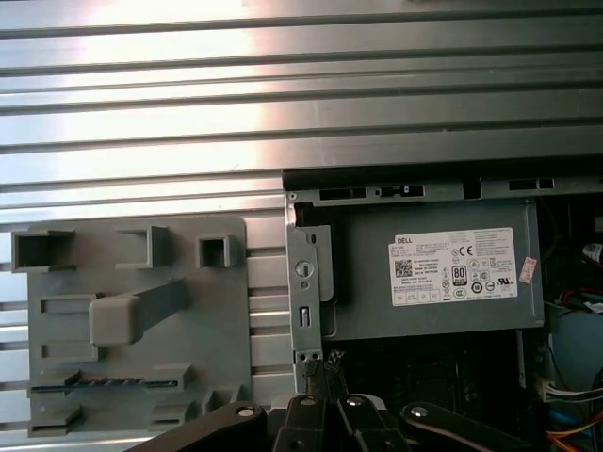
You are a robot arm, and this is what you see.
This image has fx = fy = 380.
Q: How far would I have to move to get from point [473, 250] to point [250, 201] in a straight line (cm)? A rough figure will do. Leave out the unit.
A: 22
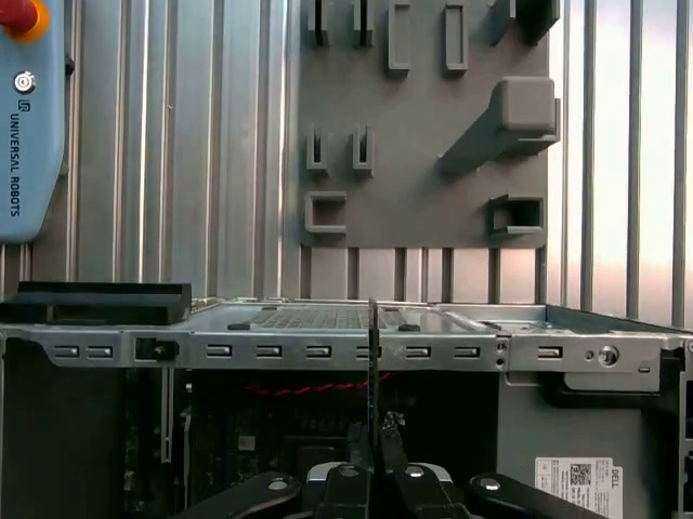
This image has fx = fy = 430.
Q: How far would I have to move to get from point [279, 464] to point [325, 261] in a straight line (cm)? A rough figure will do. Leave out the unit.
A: 17
